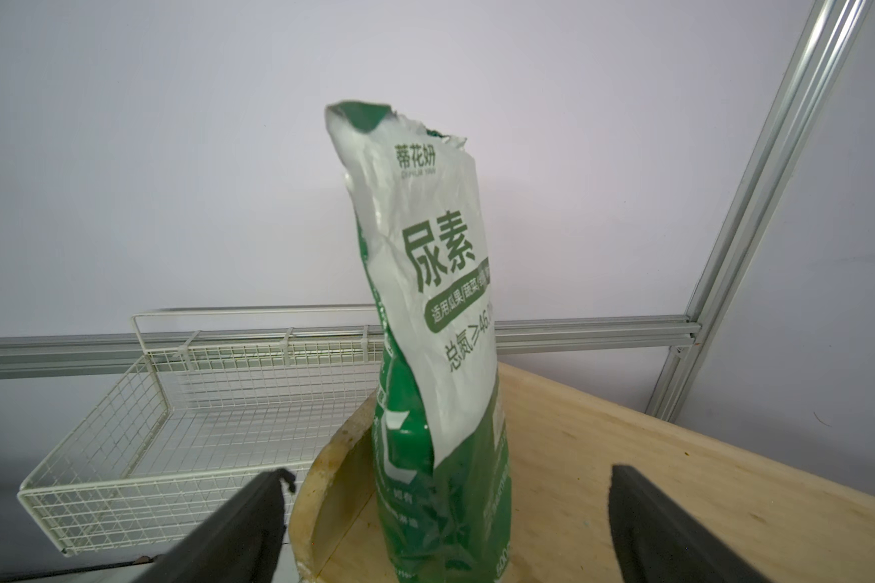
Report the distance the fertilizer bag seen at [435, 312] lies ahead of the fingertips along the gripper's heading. About 4.1 cm
